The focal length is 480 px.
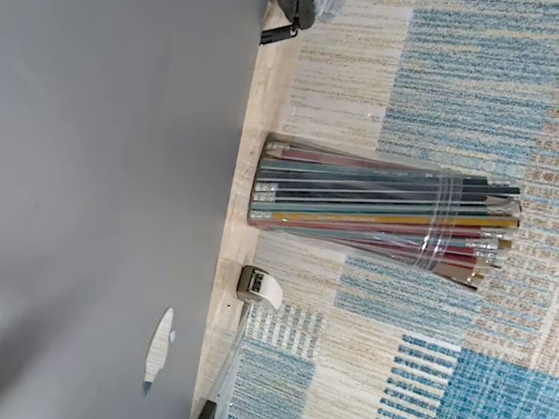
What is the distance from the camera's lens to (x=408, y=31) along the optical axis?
623mm

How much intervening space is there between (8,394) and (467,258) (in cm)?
38.9

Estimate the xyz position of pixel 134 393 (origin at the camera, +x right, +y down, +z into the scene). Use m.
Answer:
(-0.053, 0.064, 0.169)

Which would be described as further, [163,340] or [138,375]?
[163,340]

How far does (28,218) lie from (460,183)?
1.300 ft

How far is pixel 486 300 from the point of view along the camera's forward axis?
2.131ft

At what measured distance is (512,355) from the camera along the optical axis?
657 mm

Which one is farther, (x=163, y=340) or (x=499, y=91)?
(x=499, y=91)

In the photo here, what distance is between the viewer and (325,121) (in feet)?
2.123

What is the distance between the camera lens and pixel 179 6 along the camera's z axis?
0.402ft

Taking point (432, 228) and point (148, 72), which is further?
point (432, 228)

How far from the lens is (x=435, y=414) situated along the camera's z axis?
2.250 ft

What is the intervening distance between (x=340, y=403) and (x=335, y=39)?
0.446 meters

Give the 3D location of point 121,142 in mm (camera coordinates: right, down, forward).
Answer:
(-35, -14, 103)

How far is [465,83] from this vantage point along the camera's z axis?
2.027 ft

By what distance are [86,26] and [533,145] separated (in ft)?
2.004

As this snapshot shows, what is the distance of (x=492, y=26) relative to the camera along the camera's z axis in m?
0.608

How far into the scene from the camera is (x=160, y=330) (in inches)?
7.56

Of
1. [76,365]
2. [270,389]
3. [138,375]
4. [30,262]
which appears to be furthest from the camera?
[270,389]

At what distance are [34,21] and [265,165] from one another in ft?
1.227

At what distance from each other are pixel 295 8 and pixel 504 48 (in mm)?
391

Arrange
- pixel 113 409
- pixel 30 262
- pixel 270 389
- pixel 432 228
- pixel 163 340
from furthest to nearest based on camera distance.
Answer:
pixel 270 389
pixel 432 228
pixel 163 340
pixel 113 409
pixel 30 262

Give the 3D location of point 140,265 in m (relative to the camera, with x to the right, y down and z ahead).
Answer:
(-0.042, 0.016, 0.141)
